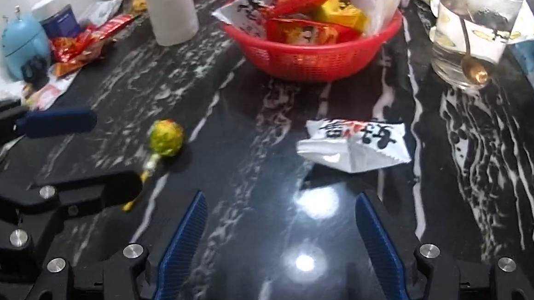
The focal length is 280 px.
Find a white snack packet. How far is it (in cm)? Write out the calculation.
Position in the image: (354, 143)
Edges: (297, 144), (407, 149)
Apparent size = √((407 - 297)² + (149 - 144)²) = 110 px
Actual size ≈ 7.1 cm
Depth = focal length · actual size / apparent size = 280 · 7.1 / 110 = 18.1 cm
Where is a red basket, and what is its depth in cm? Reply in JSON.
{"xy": [315, 63], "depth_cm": 22.3}
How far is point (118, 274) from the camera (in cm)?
6.3
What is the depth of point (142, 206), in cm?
18.1
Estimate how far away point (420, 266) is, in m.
0.071
